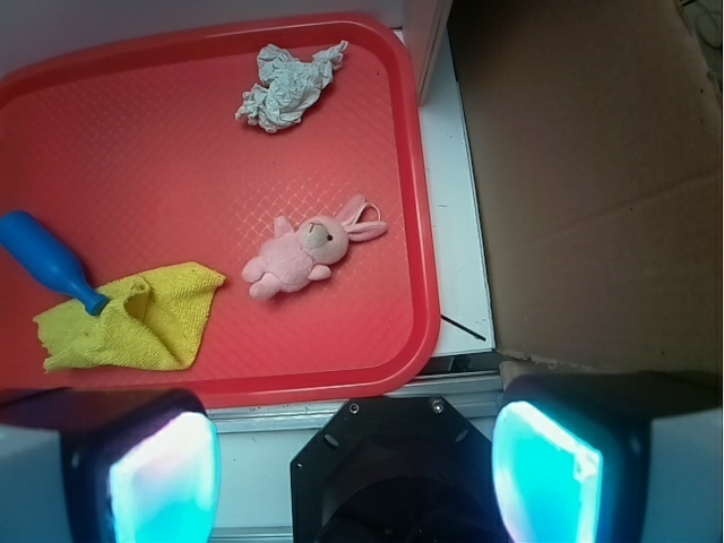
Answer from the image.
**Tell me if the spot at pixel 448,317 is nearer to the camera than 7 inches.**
no

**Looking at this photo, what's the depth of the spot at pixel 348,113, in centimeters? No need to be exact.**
around 30 centimeters

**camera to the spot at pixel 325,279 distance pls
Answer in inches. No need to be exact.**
around 11 inches

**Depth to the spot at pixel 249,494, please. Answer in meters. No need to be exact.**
around 0.28 meters

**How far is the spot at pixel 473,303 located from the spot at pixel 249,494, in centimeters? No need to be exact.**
around 23 centimeters

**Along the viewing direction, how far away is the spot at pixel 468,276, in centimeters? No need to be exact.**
around 29 centimeters

